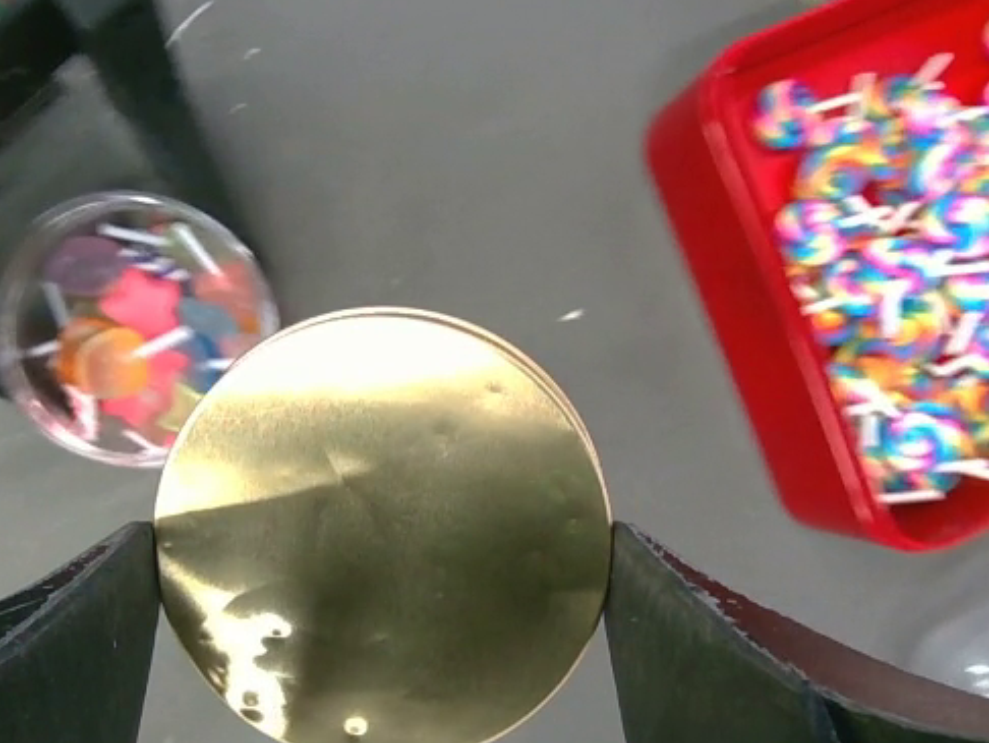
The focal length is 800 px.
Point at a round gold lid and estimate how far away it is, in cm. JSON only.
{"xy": [381, 518], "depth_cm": 14.0}
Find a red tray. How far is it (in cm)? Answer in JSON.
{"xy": [725, 186], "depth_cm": 26.4}
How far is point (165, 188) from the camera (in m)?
0.29
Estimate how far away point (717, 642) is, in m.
0.10
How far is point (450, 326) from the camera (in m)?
0.14
